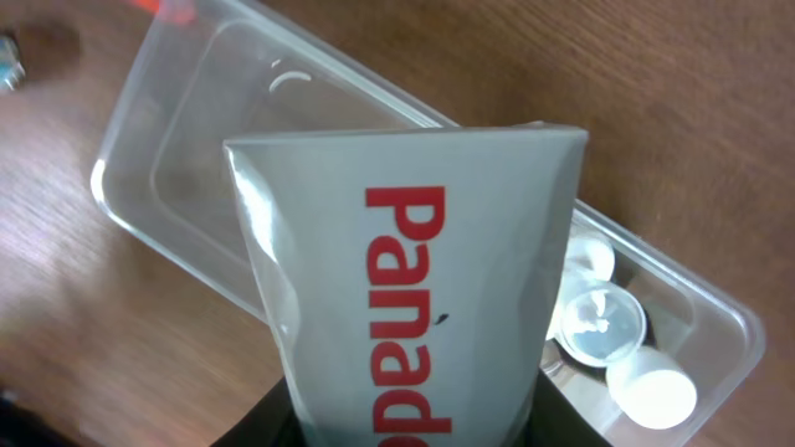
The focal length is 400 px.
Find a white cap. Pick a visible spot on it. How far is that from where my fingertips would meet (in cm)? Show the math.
Where the fingertips would meet: at (392, 370), depth ≈ 9.5 cm
White cap: at (650, 385), depth ≈ 16.9 cm
Ahead = object depth - fingertip depth = 16.9 - 9.5 = 7.4 cm
Right of the fingertips ≈ 10.9 cm
Down from the fingertips ≈ 3.4 cm
Total distance = √(ahead² + right² + down²) = √(7.4² + 10.9² + 3.4²) = 13.6 cm
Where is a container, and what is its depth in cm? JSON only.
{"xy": [236, 75], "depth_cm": 29.3}
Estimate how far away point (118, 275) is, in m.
0.332
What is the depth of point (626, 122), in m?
0.262
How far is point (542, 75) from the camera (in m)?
0.264
